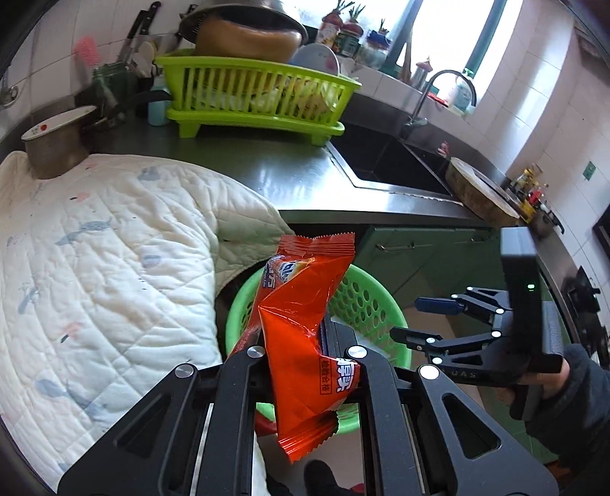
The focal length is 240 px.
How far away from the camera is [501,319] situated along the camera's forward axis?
15.3cm

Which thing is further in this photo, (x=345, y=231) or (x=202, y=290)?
(x=345, y=231)

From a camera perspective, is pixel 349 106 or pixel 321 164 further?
pixel 349 106

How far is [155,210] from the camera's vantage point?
0.242 m

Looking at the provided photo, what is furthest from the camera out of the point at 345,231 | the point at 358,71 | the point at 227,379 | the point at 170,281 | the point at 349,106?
the point at 349,106

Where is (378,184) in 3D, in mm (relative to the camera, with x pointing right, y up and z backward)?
(154, 133, -478)

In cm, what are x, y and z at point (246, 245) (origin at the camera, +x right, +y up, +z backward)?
(-10.2, 0.1, -39.0)

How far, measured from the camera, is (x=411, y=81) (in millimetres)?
757

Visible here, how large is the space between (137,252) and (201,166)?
19.9 cm

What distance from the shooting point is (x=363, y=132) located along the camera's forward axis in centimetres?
78.7

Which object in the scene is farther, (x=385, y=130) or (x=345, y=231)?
(x=385, y=130)

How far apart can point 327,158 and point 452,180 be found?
0.453 m

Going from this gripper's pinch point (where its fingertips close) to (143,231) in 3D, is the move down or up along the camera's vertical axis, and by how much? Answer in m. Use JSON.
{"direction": "up", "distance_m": 0.053}

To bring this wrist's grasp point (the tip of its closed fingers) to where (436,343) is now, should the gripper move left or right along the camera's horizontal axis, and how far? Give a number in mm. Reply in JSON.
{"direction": "right", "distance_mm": 109}

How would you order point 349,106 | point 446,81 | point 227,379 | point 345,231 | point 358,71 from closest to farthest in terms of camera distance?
point 227,379
point 345,231
point 358,71
point 349,106
point 446,81

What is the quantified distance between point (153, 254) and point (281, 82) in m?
0.370

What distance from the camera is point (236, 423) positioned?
4.7 centimetres

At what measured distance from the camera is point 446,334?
1.174m

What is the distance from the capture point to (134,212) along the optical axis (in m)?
0.238

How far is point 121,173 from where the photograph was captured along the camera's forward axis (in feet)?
0.891

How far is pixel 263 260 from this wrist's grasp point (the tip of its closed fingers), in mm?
325

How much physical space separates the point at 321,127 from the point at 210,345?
0.454 metres

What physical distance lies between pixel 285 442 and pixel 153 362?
15.4cm

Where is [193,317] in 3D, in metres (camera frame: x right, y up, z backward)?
(-0.105, -0.065, -0.193)

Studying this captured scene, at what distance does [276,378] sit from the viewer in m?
0.072

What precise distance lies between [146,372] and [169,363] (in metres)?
0.024

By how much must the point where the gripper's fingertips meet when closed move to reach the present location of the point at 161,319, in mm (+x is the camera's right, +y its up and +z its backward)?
(-132, -31, -45)
